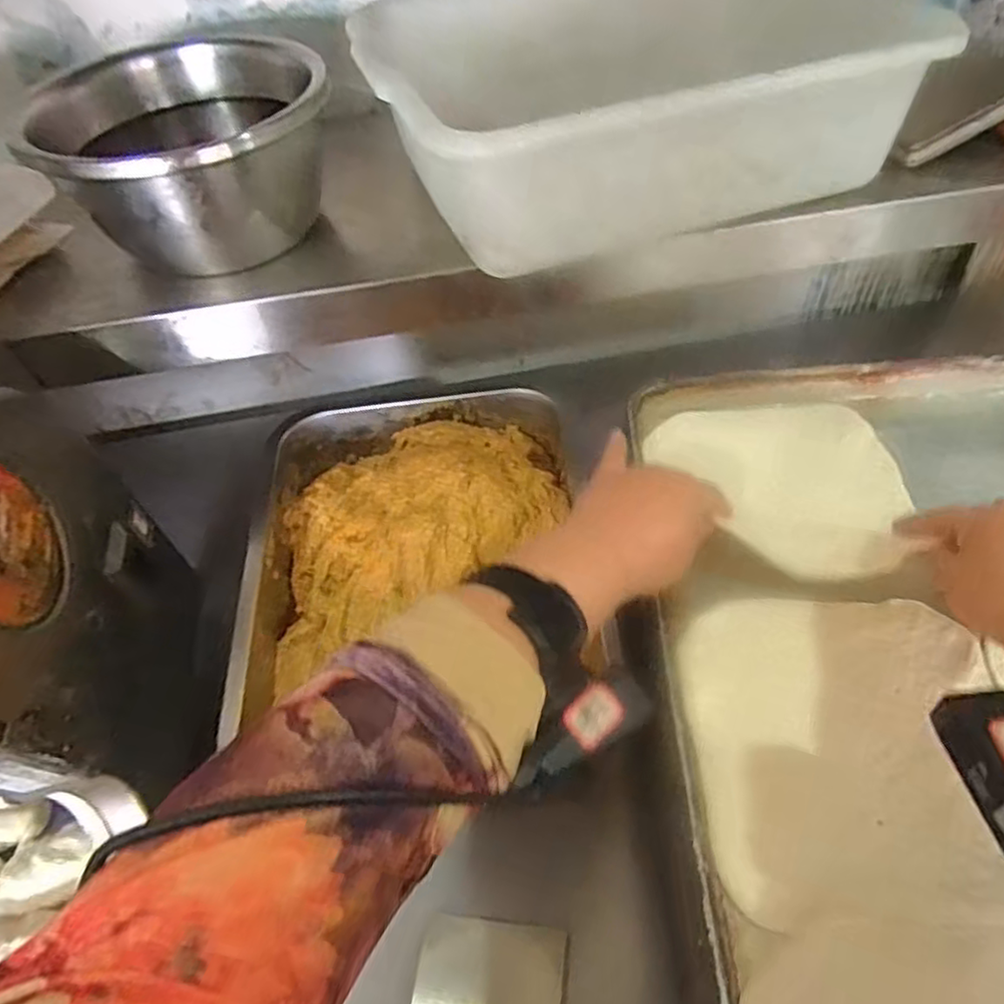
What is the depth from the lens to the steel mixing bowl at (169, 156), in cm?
47.7
